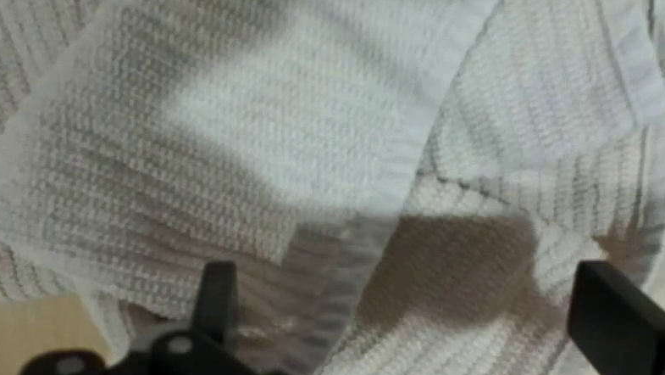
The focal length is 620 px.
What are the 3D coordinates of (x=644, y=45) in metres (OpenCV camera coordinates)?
(0.088, -0.040, 0.186)

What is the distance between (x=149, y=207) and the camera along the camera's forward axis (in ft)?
0.62

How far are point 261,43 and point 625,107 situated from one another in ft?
0.35

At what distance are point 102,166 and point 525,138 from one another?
5.10 inches

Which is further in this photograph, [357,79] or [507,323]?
[507,323]

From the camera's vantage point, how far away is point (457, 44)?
194 mm

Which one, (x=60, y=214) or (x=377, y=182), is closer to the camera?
(x=60, y=214)

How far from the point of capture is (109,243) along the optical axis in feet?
0.61

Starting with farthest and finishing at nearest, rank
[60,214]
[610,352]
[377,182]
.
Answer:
[377,182]
[60,214]
[610,352]

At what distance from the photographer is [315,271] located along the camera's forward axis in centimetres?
20.2

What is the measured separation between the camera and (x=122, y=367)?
11.2cm

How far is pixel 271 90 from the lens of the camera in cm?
19.4

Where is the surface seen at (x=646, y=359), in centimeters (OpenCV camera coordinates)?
(6.5, 3.6, 13.1)

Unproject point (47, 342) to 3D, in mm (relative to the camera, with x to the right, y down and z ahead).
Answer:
(-107, 58, 224)

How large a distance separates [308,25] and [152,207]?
0.07 m

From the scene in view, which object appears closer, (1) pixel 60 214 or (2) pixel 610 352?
(2) pixel 610 352

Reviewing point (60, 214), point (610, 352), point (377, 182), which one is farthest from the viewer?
point (377, 182)

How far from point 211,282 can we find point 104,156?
0.07 metres

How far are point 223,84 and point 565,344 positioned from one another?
0.491ft

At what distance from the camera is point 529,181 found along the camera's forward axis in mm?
205

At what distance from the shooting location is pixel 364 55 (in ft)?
0.64

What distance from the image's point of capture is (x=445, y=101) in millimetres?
200

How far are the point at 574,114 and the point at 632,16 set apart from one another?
0.101ft
